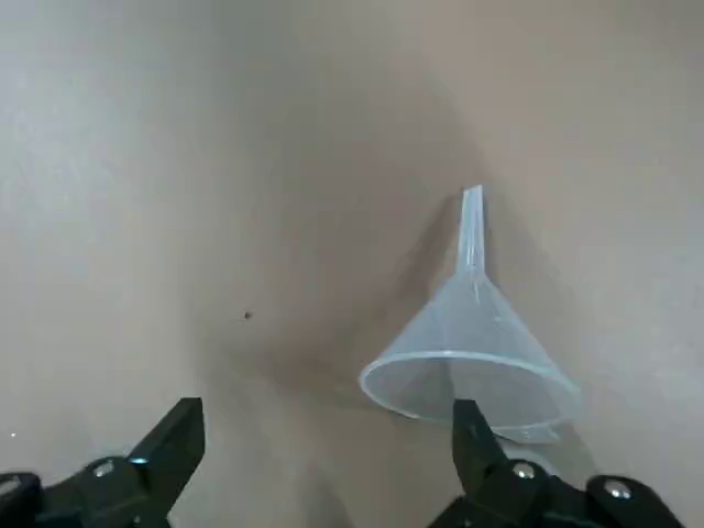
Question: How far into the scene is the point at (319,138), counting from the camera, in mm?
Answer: The point at (319,138) sits about 257 mm away.

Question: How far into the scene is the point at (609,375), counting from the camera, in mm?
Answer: The point at (609,375) sits about 237 mm away.

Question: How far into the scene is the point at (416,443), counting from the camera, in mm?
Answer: The point at (416,443) sits about 216 mm away.

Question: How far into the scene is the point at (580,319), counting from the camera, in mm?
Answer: The point at (580,319) sits about 244 mm away.

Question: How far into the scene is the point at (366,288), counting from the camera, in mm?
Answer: The point at (366,288) sits about 235 mm away.

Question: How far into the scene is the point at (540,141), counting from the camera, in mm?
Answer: The point at (540,141) sits about 273 mm away.

